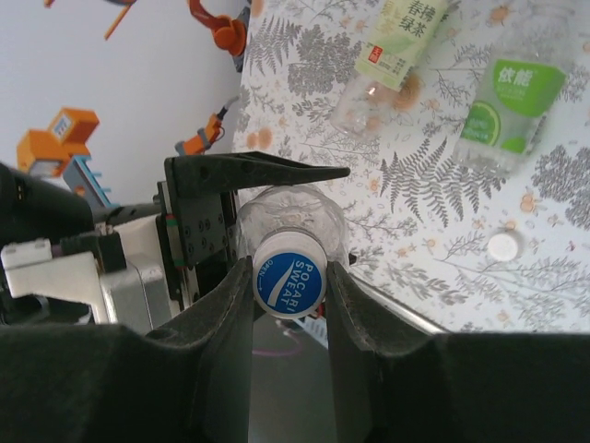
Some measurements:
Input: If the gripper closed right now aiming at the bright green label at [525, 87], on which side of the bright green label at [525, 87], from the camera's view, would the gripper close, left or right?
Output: left
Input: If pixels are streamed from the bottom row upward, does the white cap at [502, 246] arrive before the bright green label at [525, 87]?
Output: yes
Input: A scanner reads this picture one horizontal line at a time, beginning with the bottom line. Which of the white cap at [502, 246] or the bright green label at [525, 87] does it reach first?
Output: the white cap
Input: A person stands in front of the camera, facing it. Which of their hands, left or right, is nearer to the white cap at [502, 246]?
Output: left
